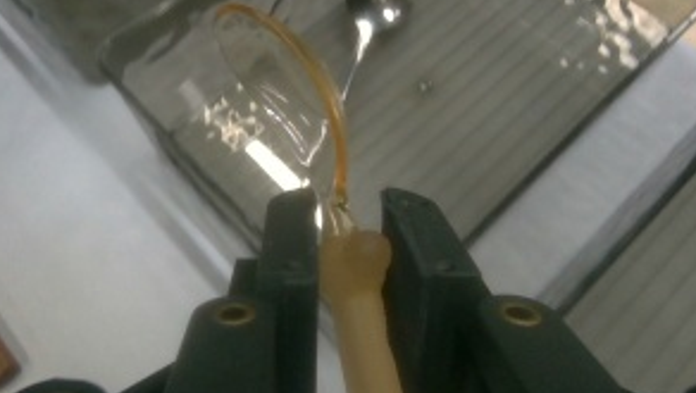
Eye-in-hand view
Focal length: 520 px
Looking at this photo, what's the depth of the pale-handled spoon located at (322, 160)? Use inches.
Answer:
Roughly 10.3 in.
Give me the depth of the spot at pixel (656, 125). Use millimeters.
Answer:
Its depth is about 284 mm.
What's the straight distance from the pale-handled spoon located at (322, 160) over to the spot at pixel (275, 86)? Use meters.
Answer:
Looks like 0.051 m.
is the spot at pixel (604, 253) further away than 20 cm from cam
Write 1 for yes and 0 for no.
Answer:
1
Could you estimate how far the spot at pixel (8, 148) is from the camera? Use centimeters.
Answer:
26.2 cm from the camera.
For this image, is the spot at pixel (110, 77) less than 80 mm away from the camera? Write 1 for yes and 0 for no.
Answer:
0
